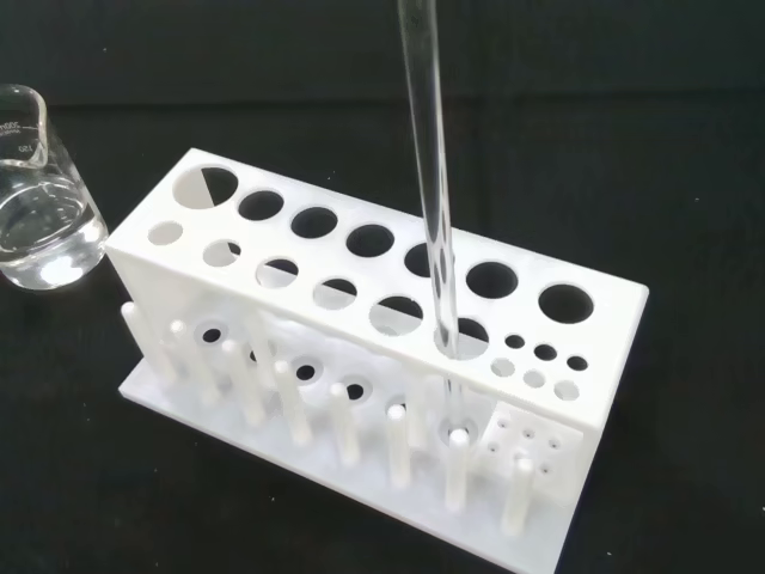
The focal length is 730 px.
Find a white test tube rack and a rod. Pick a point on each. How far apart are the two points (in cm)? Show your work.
White test tube rack: at (280, 289), depth ≈ 30.6 cm
Rod: at (418, 20), depth ≈ 15.8 cm
Difference in the image plane ≈ 7.8 cm
Depth difference = 30.6 - 15.8 = 14.8 cm
Straight-line distance = √(difference in the image plane² + depth difference²) = √(7.8² + 14.8²) = 16.7 cm
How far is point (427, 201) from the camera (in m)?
0.21
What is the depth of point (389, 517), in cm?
33.5
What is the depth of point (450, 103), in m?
0.52
